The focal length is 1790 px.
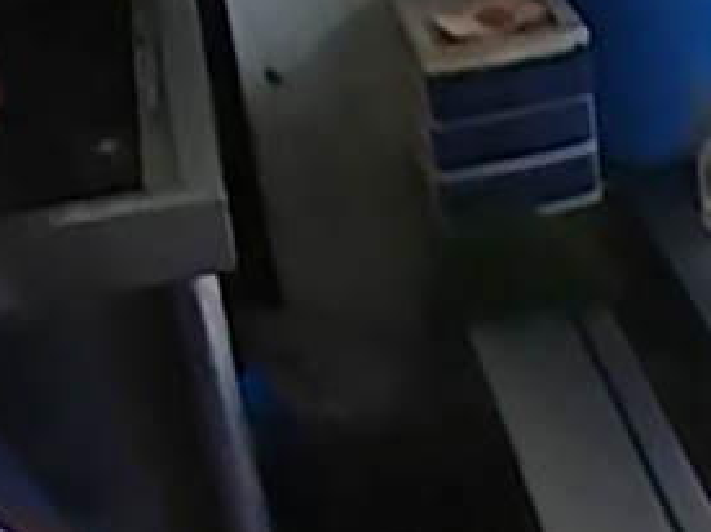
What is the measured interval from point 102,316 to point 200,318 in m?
0.067

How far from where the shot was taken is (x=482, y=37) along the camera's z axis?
1.595 meters

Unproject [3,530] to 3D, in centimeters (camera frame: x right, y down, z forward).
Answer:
(-20.5, 15.6, 107.8)

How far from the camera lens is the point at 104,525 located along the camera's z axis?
1277 mm

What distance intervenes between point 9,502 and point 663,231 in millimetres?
772

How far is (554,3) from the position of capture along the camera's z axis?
1.581m

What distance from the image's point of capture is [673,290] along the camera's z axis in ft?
5.575

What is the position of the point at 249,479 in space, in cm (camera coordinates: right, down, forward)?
(-7.5, 15.1, 128.4)

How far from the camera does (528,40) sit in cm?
159.9

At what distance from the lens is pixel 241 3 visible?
1.693 m

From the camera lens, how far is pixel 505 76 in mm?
1546

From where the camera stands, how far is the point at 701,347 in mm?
1704

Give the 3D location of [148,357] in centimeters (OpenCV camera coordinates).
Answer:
(-13.4, 6.0, 119.5)

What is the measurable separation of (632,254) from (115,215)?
668mm

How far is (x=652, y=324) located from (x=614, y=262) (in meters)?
0.070

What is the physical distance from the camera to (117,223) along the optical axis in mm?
1138
